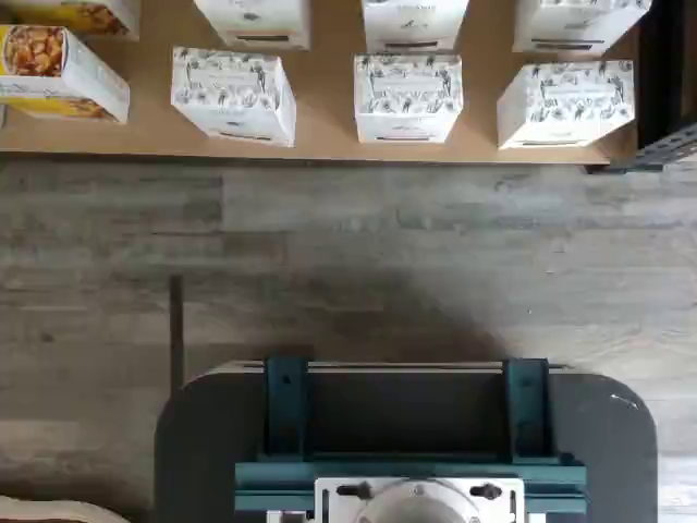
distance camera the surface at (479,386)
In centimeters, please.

Approx. 67.4 cm.

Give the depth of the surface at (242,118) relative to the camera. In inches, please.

Approx. 31.6 in.

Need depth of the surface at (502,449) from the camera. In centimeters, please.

Approx. 66.5 cm.

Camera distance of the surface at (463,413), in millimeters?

Approx. 673 mm.

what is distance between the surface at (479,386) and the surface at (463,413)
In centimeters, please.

Approx. 3.2 cm.

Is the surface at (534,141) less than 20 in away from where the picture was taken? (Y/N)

N.

